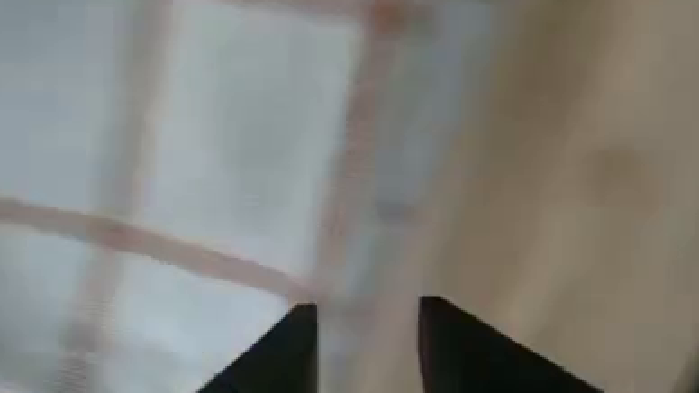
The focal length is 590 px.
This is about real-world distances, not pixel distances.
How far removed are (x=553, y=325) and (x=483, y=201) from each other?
0.215 ft

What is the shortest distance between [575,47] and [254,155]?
0.10m

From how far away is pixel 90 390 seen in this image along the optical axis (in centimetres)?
17.6

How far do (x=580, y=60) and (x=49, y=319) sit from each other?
18.0cm

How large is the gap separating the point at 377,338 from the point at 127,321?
0.08 m

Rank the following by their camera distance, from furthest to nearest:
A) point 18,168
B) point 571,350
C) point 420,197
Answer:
point 571,350 > point 420,197 > point 18,168

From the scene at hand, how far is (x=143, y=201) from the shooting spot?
0.530 ft

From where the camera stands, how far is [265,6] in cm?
15.4

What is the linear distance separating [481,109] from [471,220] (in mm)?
37

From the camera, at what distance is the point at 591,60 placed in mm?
190

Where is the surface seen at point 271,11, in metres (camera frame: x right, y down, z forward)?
(-0.021, -0.049, 0.155)

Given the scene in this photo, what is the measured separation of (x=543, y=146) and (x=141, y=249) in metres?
0.13

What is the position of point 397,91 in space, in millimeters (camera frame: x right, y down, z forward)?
(14, -31, 173)

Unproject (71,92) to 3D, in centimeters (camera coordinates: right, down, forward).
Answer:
(-7.1, -2.7, 14.7)

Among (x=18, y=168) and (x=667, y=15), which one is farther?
(x=667, y=15)

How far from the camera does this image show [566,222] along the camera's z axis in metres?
0.21

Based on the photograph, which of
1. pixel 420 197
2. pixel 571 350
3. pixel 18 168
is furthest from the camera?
pixel 571 350

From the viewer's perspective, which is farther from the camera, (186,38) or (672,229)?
(672,229)

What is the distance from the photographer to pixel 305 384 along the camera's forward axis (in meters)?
0.07

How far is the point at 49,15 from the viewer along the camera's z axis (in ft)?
0.46

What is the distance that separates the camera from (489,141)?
0.619 ft

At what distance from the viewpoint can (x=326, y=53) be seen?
0.536 feet
